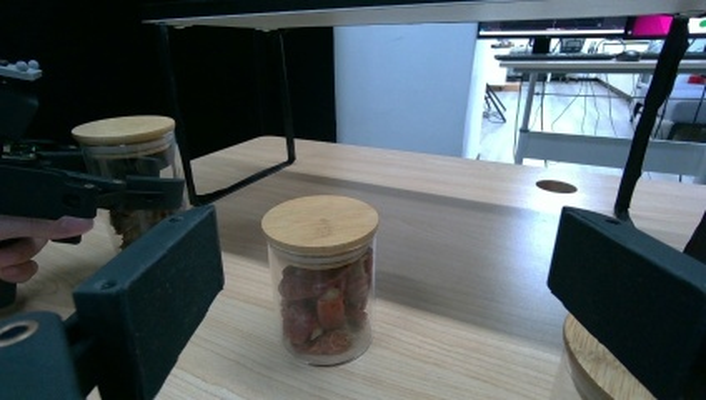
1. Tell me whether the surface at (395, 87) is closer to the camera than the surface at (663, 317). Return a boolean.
false
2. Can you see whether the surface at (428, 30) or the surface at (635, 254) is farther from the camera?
the surface at (428, 30)
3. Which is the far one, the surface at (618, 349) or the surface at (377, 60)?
the surface at (377, 60)
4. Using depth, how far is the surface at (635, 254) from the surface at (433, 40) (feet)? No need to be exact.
7 feet
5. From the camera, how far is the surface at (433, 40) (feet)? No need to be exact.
6 feet
